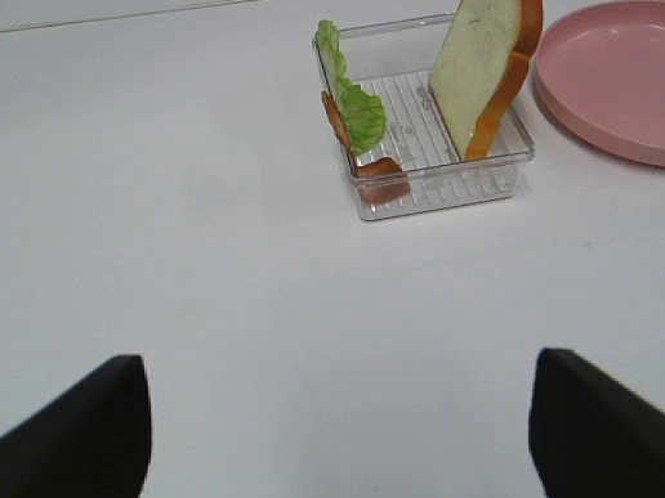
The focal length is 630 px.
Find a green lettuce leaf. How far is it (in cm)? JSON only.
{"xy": [361, 108], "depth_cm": 54.9}
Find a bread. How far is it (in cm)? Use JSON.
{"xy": [482, 64], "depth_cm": 47.5}
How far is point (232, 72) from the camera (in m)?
0.61
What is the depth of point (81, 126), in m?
0.56
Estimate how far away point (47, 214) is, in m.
0.49
